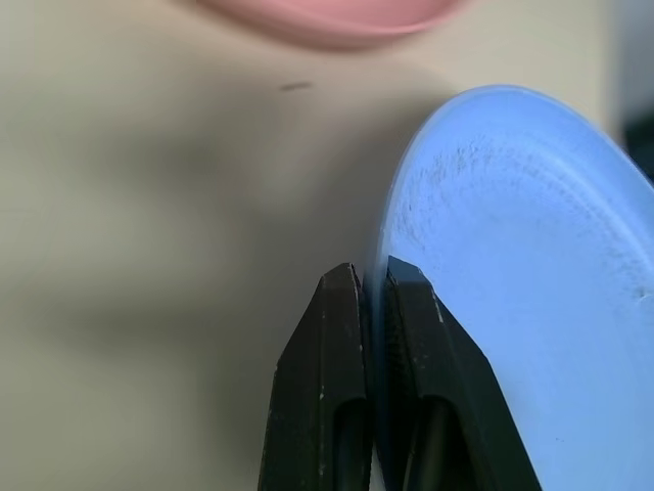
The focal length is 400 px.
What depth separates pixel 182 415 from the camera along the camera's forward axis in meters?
0.103

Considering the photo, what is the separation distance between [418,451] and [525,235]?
0.121 meters

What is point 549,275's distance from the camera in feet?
0.519

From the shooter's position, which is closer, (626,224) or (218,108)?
(218,108)

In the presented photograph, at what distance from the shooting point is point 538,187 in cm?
16.9

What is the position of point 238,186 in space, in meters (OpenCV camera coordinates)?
(-0.027, -0.019, 0.131)

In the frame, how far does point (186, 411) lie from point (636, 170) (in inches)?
8.68

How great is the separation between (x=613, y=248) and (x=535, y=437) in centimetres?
10.8

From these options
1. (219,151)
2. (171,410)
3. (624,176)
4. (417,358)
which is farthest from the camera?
(624,176)

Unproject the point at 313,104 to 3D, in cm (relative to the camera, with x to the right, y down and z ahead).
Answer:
(-0.3, -5.4, 15.3)

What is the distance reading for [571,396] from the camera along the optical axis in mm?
144

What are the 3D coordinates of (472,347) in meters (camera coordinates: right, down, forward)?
(0.026, 0.017, 0.068)

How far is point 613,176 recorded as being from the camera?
0.186 metres

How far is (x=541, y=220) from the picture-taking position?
0.544 ft

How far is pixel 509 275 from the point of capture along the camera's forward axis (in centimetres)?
14.3

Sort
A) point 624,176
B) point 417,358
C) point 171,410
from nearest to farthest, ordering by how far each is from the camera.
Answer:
point 417,358 < point 171,410 < point 624,176

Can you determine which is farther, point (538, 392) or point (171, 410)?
point (538, 392)

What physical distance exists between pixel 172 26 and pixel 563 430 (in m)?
0.194

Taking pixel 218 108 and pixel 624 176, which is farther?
pixel 624 176

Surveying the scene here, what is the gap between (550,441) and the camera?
130mm

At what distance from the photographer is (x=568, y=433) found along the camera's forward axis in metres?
0.137

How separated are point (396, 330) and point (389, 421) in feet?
0.051

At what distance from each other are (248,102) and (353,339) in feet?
0.342
